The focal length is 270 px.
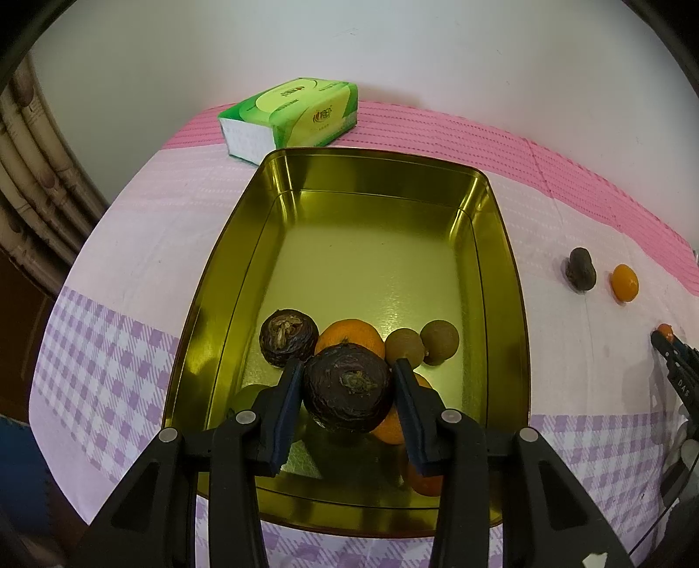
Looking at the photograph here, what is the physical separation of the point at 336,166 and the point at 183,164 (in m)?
0.226

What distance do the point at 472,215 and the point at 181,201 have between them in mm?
287

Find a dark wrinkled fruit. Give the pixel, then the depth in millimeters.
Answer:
[347, 393], 98 millimeters

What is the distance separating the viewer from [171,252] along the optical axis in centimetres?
20.4

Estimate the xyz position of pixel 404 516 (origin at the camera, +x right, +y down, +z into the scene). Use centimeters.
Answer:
(3.3, 12.8, 11.6)

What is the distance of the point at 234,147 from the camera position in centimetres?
25.0

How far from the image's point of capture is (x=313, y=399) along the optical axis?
0.101 meters

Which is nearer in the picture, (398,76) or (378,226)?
(378,226)

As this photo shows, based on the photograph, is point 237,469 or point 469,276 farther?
point 469,276

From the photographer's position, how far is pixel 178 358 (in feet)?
0.371

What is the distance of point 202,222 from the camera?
218 mm

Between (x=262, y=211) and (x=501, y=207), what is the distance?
0.729 ft

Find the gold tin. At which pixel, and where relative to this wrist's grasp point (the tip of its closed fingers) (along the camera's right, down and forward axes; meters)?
[502, 271], offset (0.097, -0.050, 0.019)

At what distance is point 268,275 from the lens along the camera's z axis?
190mm

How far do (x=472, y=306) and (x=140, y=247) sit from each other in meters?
0.305

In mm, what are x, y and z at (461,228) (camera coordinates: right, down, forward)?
(96, -58, 208)

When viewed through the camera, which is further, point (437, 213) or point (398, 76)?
point (398, 76)

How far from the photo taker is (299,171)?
20.8 cm

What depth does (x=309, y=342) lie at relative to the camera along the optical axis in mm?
149
